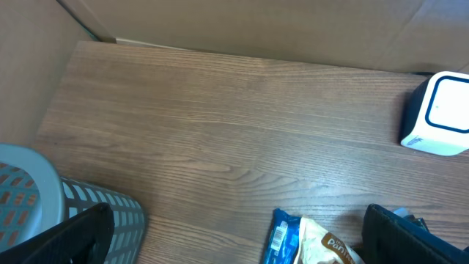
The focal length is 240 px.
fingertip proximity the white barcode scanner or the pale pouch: The pale pouch
